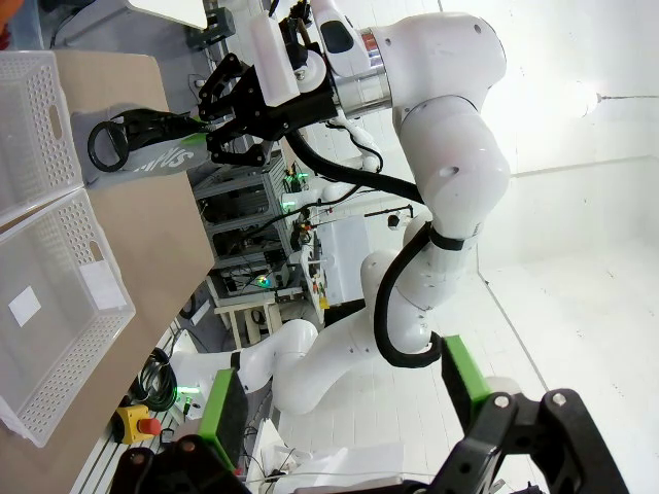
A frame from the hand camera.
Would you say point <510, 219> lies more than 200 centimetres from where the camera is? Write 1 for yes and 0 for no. 1
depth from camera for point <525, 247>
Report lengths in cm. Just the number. 333
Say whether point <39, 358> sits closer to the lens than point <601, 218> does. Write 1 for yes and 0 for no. 1
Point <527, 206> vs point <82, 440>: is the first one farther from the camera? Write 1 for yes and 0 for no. 1
